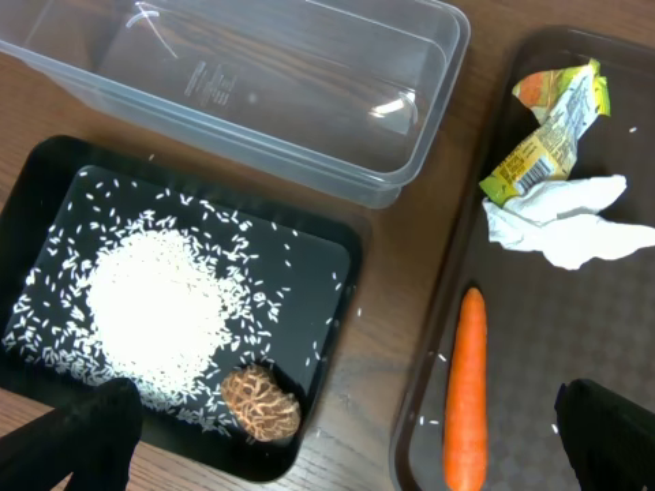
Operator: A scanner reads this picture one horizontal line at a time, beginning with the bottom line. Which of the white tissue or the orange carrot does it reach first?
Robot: The orange carrot.
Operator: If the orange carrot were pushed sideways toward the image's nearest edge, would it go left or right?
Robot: Right.
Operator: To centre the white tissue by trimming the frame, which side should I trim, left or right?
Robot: Left.
